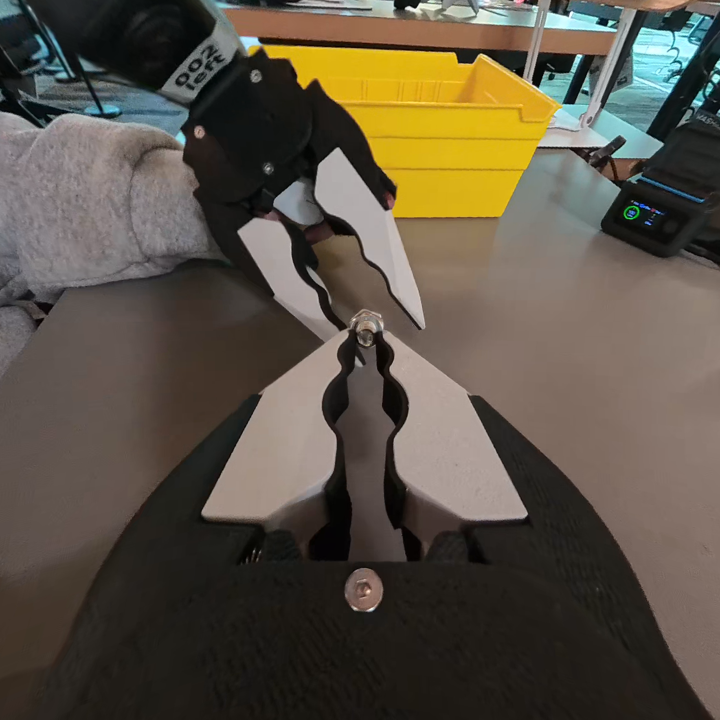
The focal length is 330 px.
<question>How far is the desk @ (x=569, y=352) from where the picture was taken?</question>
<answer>23.7 centimetres.</answer>
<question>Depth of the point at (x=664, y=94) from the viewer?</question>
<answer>324.1 centimetres.</answer>
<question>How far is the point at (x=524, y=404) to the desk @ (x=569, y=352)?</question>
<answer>6.6 centimetres.</answer>
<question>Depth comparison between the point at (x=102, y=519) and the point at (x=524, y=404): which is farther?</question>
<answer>The point at (x=524, y=404).</answer>
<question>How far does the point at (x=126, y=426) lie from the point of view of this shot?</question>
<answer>19.1 centimetres.</answer>
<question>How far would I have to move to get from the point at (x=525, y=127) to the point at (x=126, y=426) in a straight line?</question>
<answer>37.4 centimetres.</answer>
